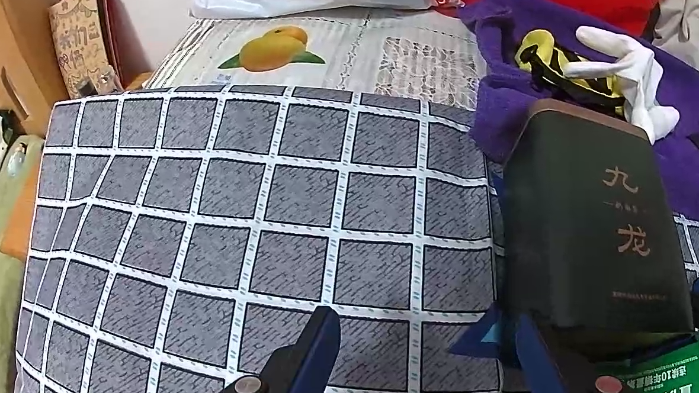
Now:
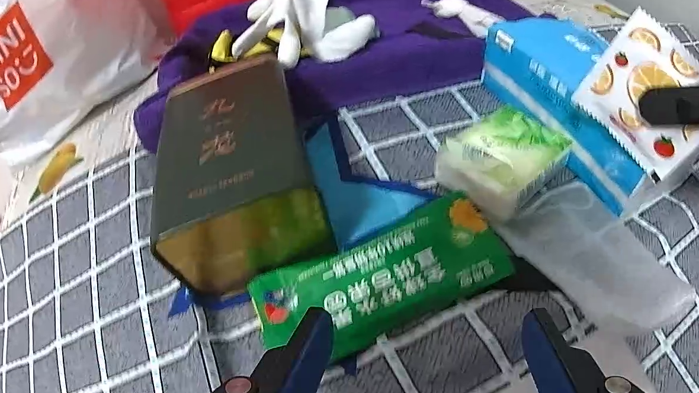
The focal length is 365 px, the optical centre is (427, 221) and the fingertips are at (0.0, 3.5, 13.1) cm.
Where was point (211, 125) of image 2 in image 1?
[620, 204]
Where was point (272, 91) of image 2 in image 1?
[656, 185]
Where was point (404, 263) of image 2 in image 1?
out of view
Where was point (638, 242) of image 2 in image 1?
out of view
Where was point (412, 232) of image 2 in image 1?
[686, 367]
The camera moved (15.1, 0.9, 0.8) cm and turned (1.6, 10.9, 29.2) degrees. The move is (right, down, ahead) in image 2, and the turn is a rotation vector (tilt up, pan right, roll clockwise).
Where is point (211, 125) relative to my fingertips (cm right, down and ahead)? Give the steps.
Match in image 1: (620, 204)
Lens distortion: too large to triangulate
Depth by eye ≈ 15.2 cm
Right of the camera ≈ -10.6 cm
Down from the camera ≈ -4.7 cm
From the fingertips = (right, down, depth) - fingertips = (-10.6, -4.7, 15.2) - (0.0, 3.5, 13.1) = (-10.6, -8.2, 2.1) cm
Between the fingers? no
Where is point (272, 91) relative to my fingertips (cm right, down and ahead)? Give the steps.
Match in image 1: (656, 185)
Lens distortion: too large to triangulate
Depth by eye ≈ 17.0 cm
Right of the camera ≈ -8.1 cm
Down from the camera ≈ -6.8 cm
From the fingertips = (right, down, depth) - fingertips = (-8.1, -6.8, 17.0) - (0.0, 3.5, 13.1) = (-8.1, -10.3, 3.9) cm
Between the fingers? no
